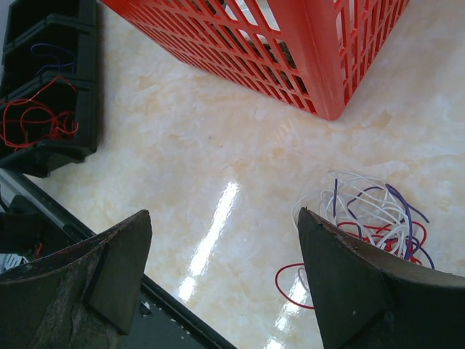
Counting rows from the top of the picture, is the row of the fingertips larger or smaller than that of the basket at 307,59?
larger
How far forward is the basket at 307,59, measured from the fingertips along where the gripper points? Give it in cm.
9.1 centimeters
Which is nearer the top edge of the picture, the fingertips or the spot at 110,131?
the spot at 110,131
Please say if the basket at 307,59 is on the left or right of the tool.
right
